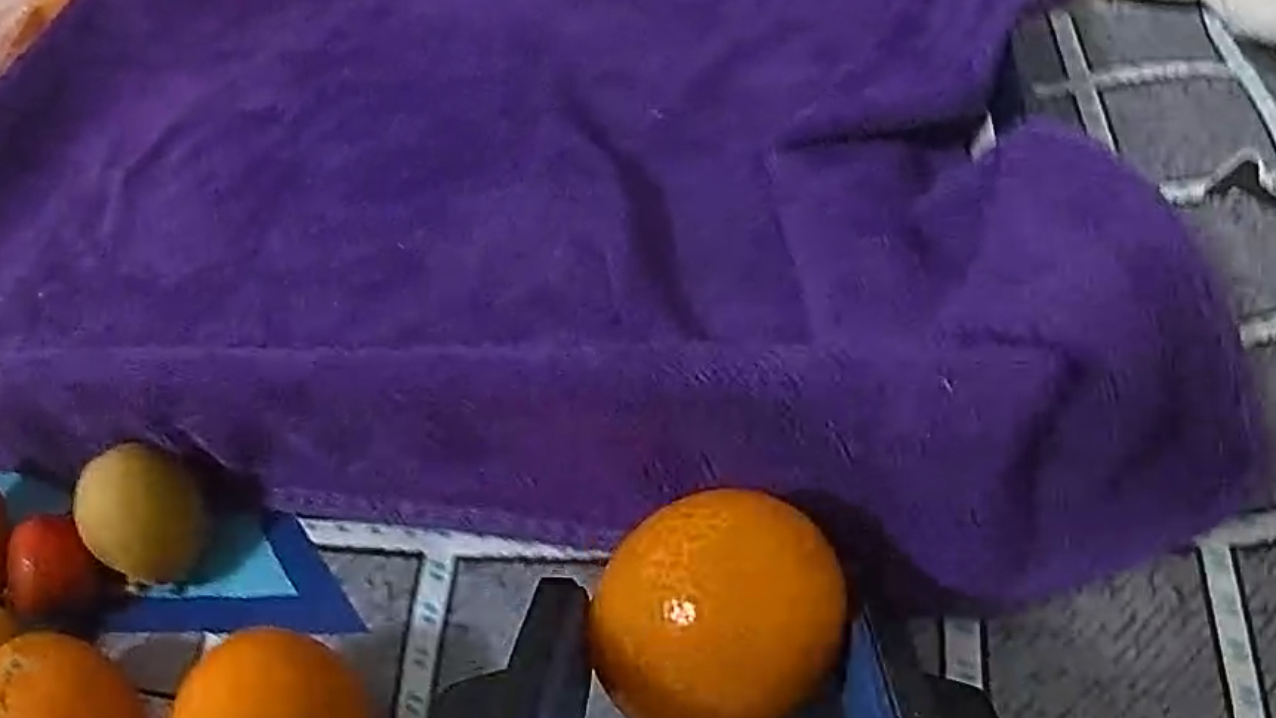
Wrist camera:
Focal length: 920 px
If the robot pushed the orange at (715, 619) sideways toward the yellow-green fruit at (141, 512), would it push to the left or right, as seen by the camera?
A) right B) left
B
If motion from the small red fruit at (49, 572)'s position to the orange at (715, 619)'s position continued one more equal step, would it end up to the right or left of the orange at (715, 619)?
A) left B) right
B
